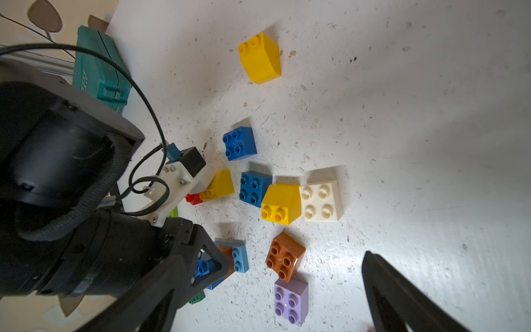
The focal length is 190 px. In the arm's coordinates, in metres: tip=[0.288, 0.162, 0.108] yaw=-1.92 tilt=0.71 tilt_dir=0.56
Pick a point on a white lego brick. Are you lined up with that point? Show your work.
White lego brick: at (321, 205)
Spot straight below the gripper: (323, 220)
Gap right in the image: about -0.002 m
Gap up in the image: about 0.011 m
Image right, in the arm's axes = (cos(yaw), sin(yaw)) = (cos(-1.92), sin(-1.92)) = (-0.342, -0.940)
Image up, in the arm's axes = (-sin(yaw), cos(yaw)) = (0.940, -0.342)
Move = gap right * image right + gap up * image up = -0.002 * (-0.342, -0.940) + 0.011 * (0.940, -0.342) = (0.011, -0.002) m
Goal = tip + move = (0.288, 0.162) + (0.011, -0.002) = (0.299, 0.160) m
Length of the move = sqrt(0.011^2 + (-0.002)^2) = 0.011 m
Lined up (within 0.02 m)? 0.011 < 0.02, so yes
